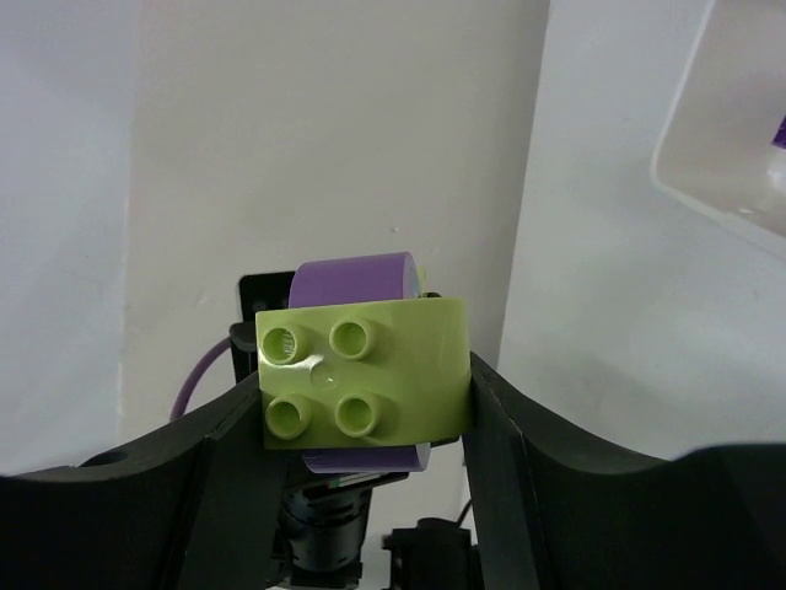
Would a line sliding down from the top of the photo reach the green brick at (372, 374) before the purple studded brick at (383, 277)?
no

If the robot collected items in top-down order as shown in the photo, which of the green brick at (372, 374) or the purple studded brick at (383, 277) would be collected later?
the green brick

